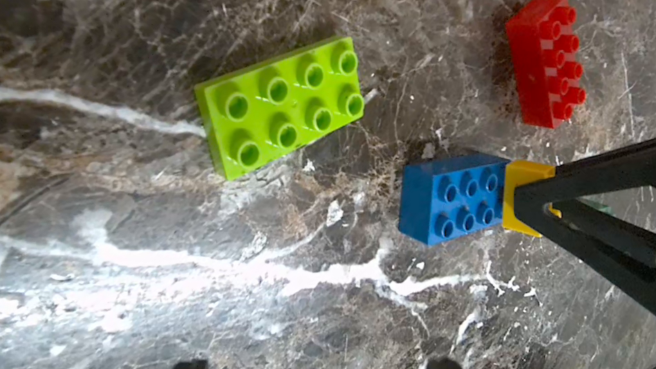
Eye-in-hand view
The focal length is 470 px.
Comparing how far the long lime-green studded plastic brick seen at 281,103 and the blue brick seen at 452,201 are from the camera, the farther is the blue brick.
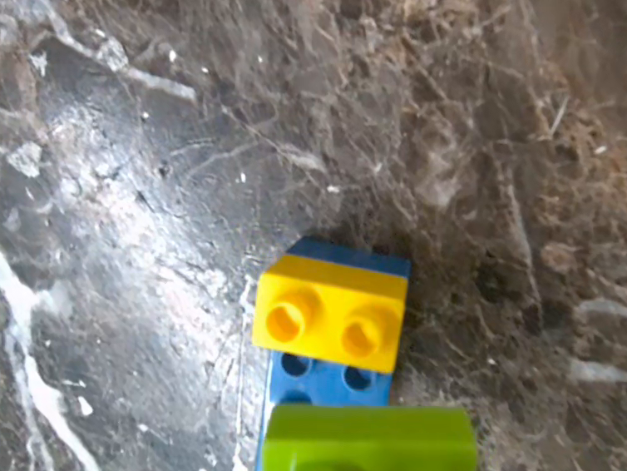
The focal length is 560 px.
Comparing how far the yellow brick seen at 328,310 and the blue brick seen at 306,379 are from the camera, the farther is the blue brick.
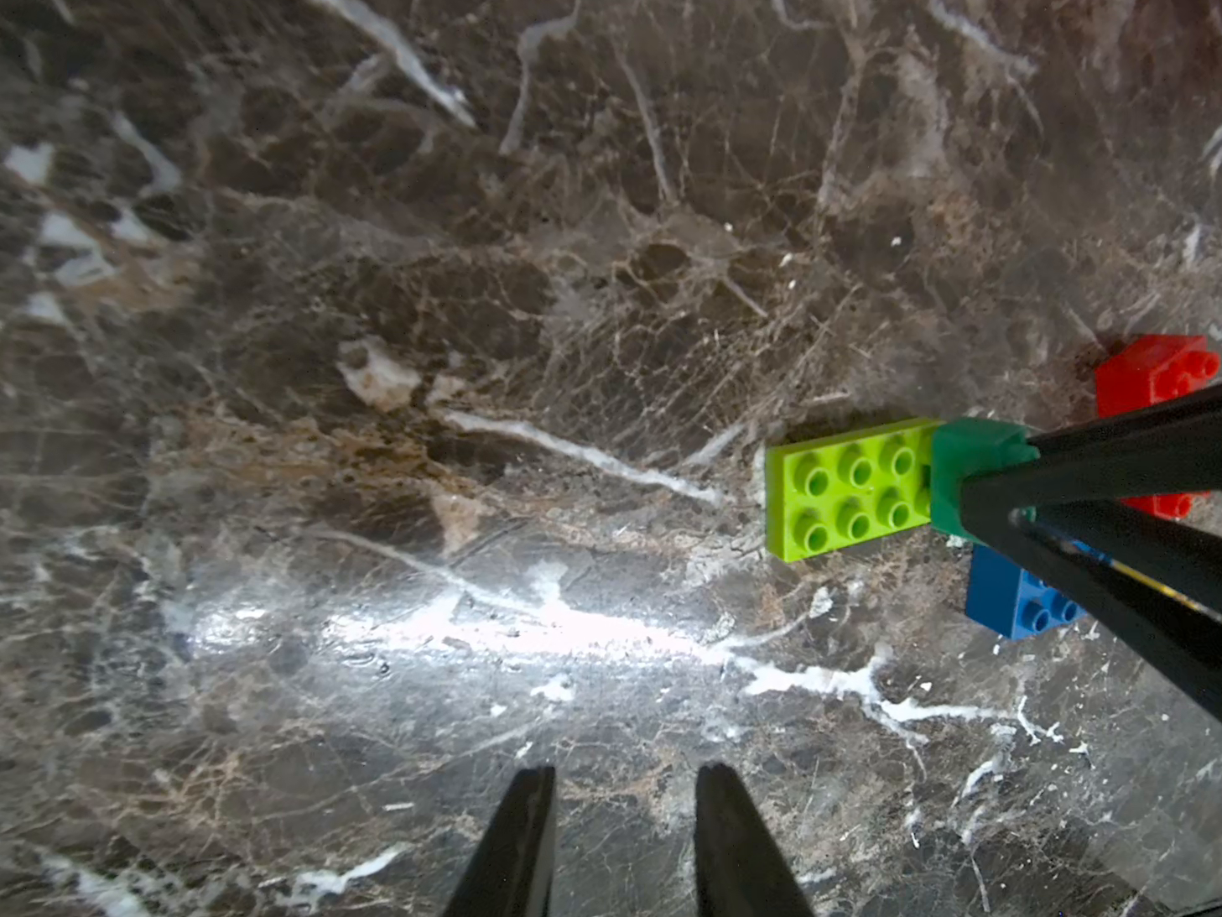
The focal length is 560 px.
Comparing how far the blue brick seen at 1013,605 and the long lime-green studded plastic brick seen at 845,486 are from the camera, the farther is the blue brick.
